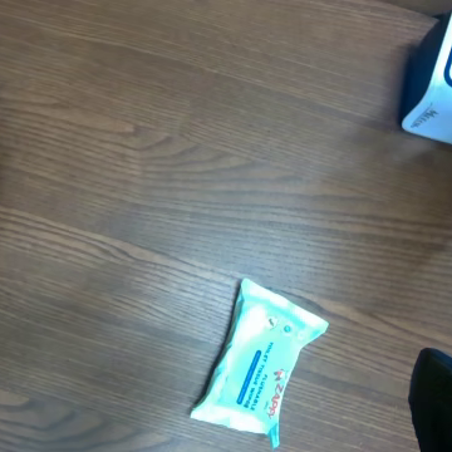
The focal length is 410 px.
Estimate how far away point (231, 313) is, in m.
0.398
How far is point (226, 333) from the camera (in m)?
0.394
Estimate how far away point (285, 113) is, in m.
0.449
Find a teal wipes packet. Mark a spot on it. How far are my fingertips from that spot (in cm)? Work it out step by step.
Where the fingertips would meet: at (187, 371), depth ≈ 9.5 cm
Teal wipes packet: at (274, 327), depth ≈ 37.3 cm
Ahead = object depth - fingertip depth = 37.3 - 9.5 = 27.8 cm
Right of the fingertips ≈ 7.6 cm
Down from the fingertips ≈ 5.7 cm
Distance = sqrt(ahead^2 + right^2 + down^2) = sqrt(27.8^2 + 7.6^2 + 5.7^2) = 29.4 cm
